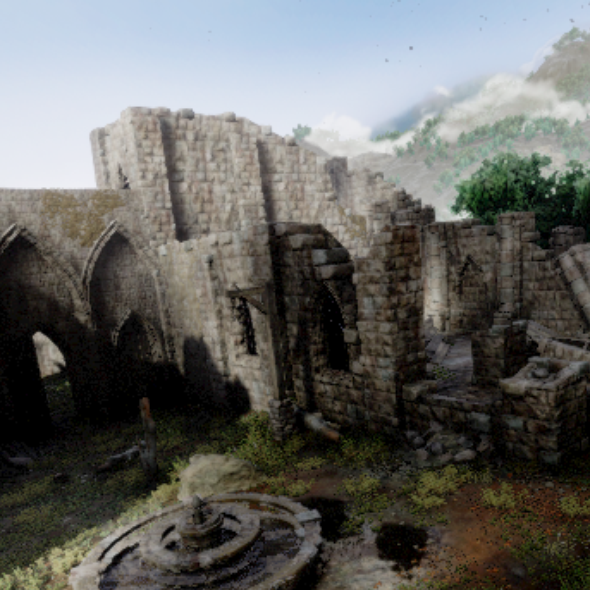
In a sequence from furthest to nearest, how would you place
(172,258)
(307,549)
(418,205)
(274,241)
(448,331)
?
(418,205)
(448,331)
(172,258)
(274,241)
(307,549)

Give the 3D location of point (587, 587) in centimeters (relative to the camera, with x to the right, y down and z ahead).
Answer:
(387, 384, 647)

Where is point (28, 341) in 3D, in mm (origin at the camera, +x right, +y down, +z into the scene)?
(-10655, 2029, 23039)

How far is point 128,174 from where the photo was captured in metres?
28.7

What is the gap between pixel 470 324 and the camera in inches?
1198

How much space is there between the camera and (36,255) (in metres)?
23.9

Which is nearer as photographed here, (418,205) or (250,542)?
(250,542)

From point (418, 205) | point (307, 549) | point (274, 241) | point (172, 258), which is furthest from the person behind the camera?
point (418, 205)

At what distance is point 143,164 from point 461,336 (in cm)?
1769

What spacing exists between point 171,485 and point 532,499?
8576 mm

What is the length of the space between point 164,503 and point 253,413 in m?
8.38

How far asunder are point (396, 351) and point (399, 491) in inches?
178

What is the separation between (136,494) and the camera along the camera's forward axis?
13.7 m

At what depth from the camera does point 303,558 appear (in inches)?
326

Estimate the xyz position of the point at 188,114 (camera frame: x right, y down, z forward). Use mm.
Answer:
(-4894, -8239, 28366)

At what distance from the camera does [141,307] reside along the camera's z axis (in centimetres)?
2675

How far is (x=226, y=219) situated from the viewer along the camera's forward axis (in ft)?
96.8

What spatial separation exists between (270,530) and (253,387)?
1212 centimetres

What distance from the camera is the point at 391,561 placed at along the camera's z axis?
8454 mm

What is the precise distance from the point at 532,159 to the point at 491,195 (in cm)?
522

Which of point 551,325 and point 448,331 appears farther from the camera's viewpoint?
point 448,331

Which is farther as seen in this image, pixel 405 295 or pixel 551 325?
pixel 551 325

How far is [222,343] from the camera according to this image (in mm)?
22977
